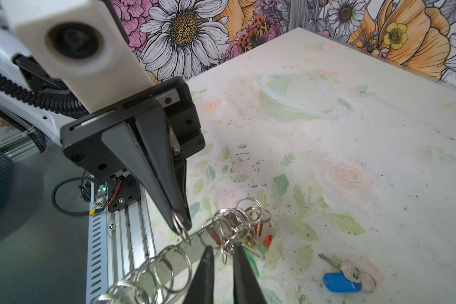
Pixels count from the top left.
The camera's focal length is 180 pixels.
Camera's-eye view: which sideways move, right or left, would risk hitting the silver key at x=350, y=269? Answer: Right.
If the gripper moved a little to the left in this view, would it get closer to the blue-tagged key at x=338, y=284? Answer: No.
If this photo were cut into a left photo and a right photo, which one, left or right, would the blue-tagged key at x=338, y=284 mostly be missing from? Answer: Left.
